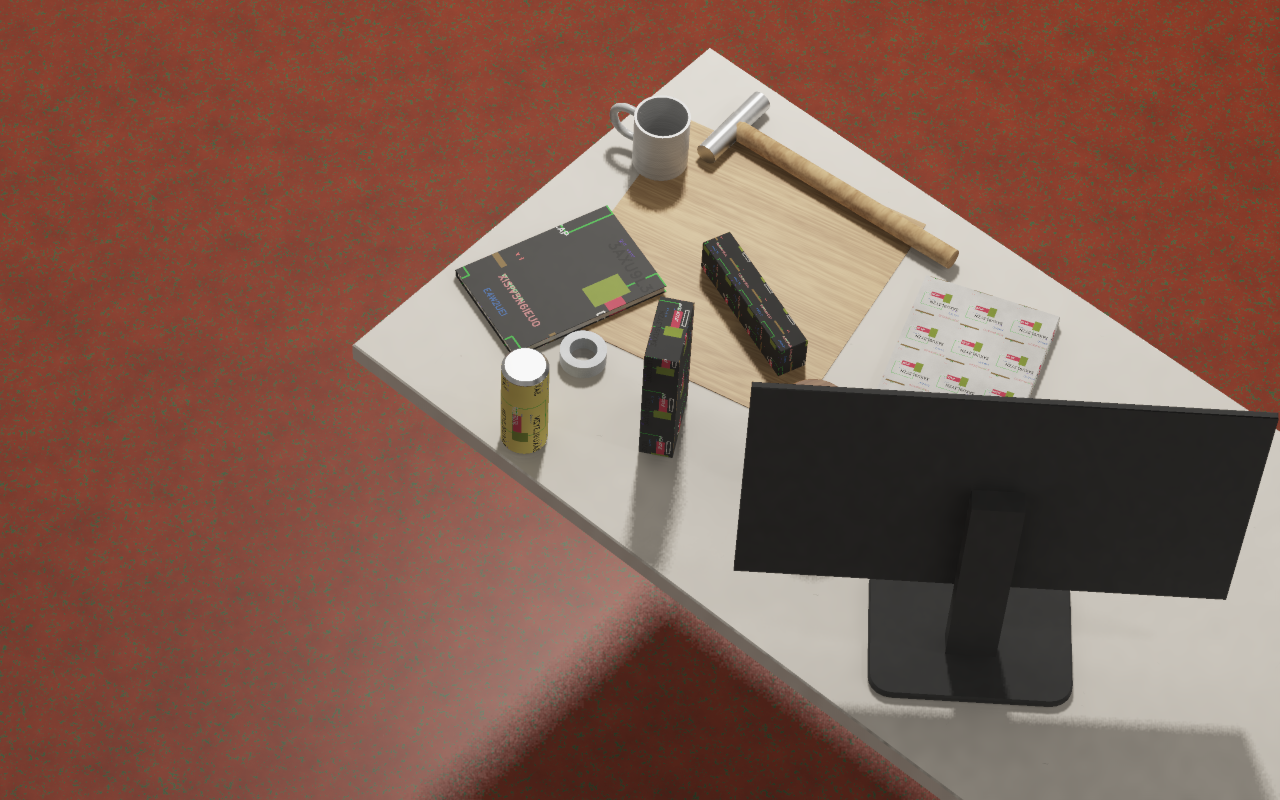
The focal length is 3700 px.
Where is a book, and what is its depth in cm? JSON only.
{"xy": [560, 280], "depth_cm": 426.3}
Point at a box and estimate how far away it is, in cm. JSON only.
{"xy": [666, 376], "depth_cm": 401.5}
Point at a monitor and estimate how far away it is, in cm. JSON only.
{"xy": [992, 520], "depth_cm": 377.5}
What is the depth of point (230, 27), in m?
5.447
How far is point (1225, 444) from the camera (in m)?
3.696
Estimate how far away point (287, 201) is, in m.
5.252
